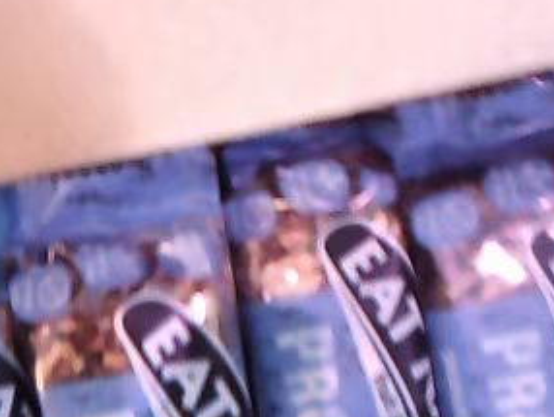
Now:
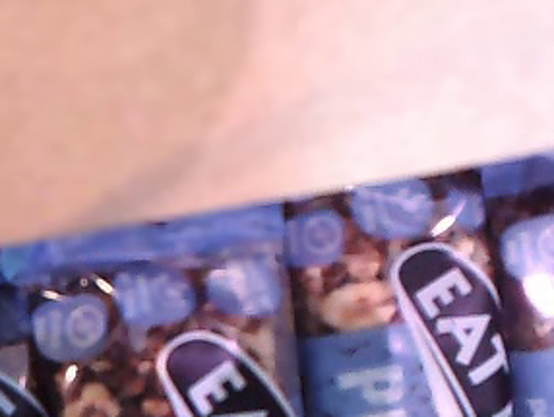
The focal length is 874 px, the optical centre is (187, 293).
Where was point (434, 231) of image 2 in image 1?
[354, 208]
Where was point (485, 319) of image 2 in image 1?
[400, 283]
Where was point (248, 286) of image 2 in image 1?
[193, 254]
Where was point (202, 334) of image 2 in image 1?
[153, 297]
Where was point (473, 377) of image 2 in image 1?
[393, 335]
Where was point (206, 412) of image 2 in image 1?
[158, 363]
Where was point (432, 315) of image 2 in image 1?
[356, 281]
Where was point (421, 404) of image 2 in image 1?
[349, 360]
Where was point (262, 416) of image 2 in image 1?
[206, 365]
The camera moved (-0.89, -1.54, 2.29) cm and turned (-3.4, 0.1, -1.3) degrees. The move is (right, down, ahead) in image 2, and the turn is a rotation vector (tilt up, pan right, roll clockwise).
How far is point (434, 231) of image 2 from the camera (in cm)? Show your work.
In image 1: (354, 208)
Lens distortion: small
With the camera's turn undone = (354, 208) rotated by (3.4, -0.1, 1.3) degrees = (356, 159)
Parallax in x = 356 − 434 = -78 px
Pixels from centre = 356 − 187 = 169 px
Depth = (focal length × move right − pixels from centre × move ahead) / parallax = (874 × (-0.89) − 169 × 2.29) / (-78) = (-777.86 − 387.01) / (-78) = -1164.87 / (-78) = 14.9 cm
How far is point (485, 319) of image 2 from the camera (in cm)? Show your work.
In image 1: (400, 283)
Lens distortion: small
With the camera's turn undone = (400, 283) rotated by (3.4, -0.1, 1.3) degrees = (400, 236)
Parallax in x = 400 − 485 = -85 px
Pixels from centre = 400 − 187 = 213 px
Depth = (focal length × move right − pixels from centre × move ahead) / parallax = (874 × (-0.89) − 213 × 2.29) / (-85) = (-777.86 − 487.77) / (-85) = -1265.63 / (-85) = 14.9 cm
